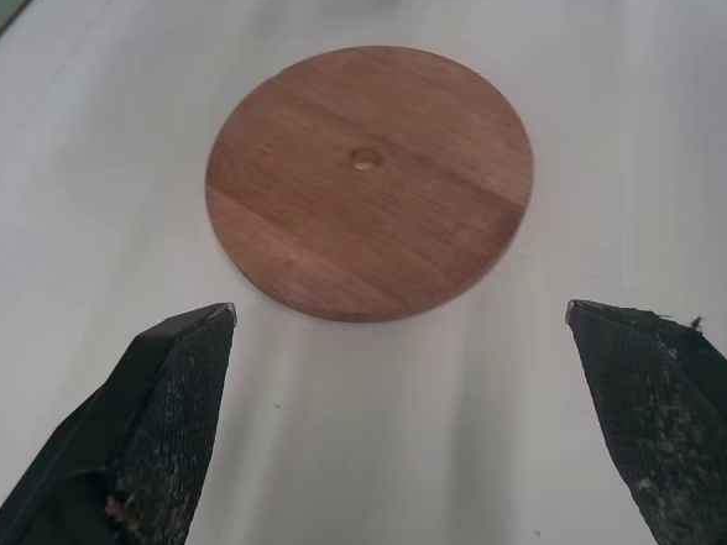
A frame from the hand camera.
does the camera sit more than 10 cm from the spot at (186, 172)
Yes
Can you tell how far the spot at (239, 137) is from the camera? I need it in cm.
~22.8 cm
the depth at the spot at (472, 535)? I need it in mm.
~162 mm
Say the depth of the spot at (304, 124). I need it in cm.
~22.9 cm
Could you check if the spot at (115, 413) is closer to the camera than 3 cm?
No
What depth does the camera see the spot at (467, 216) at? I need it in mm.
~202 mm
